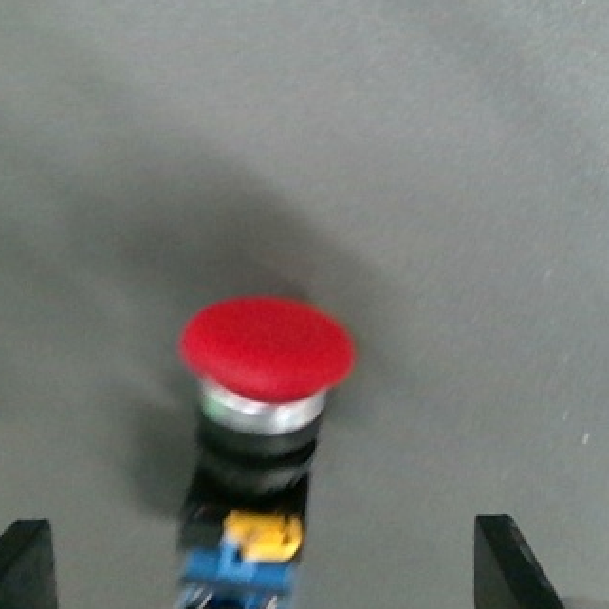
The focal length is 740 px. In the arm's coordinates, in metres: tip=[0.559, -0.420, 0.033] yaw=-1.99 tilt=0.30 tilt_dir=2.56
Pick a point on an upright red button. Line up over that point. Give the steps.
Upright red button: at (264, 378)
Spot straight below the gripper: (269, 547)
Gap right in the image: about 0.001 m
Gap up in the image: about 0.043 m
Image right, in the arm's axes = (cos(yaw), sin(yaw)) = (cos(-1.99), sin(-1.99)) = (-0.407, -0.913)
Image up, in the arm's axes = (-sin(yaw), cos(yaw)) = (0.913, -0.407)
Move = gap right * image right + gap up * image up = 0.001 * (-0.407, -0.913) + 0.043 * (0.913, -0.407) = (0.039, -0.018) m
Target = tip + move = (0.559, -0.420) + (0.039, -0.018) = (0.598, -0.438) m
Length of the move = sqrt(0.039^2 + (-0.018)^2) = 0.043 m
Lined up before moving (within 0.02 m)? 0.043 >= 0.02, so no
